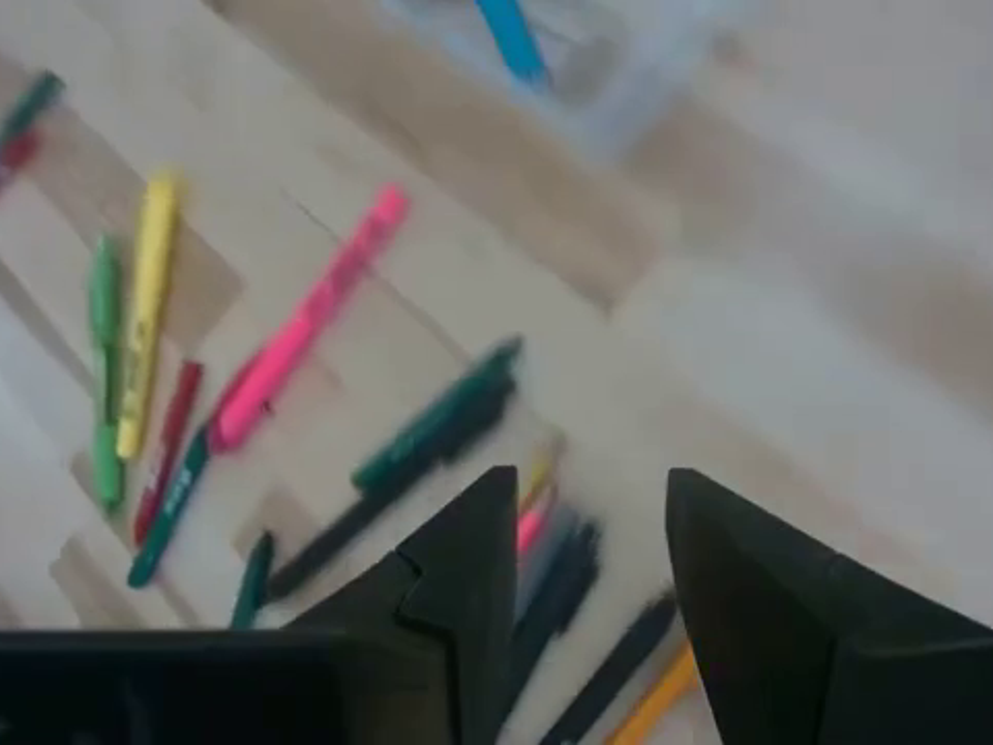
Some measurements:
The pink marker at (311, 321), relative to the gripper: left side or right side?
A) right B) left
B) left
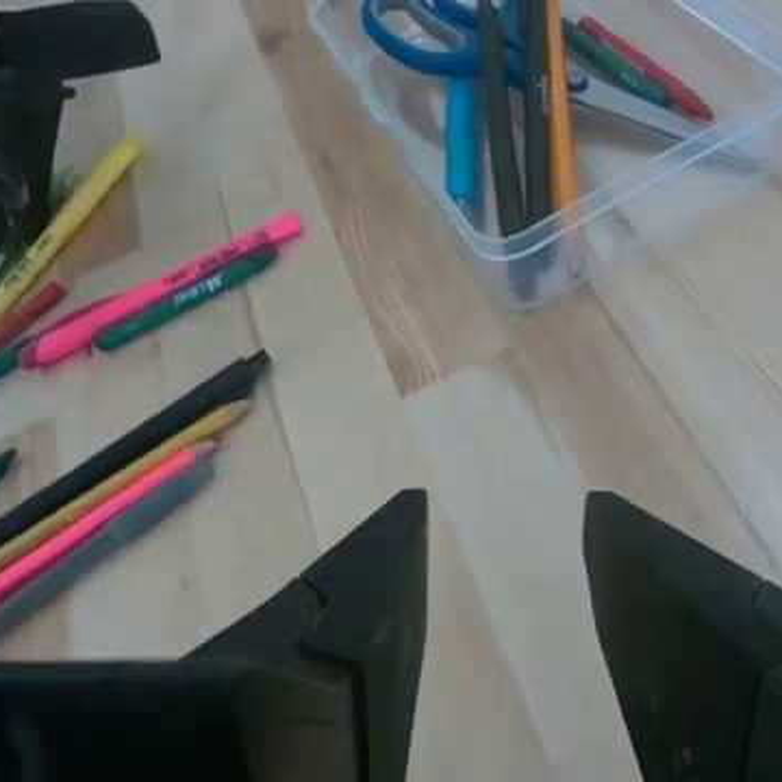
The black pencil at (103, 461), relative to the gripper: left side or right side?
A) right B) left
B) left
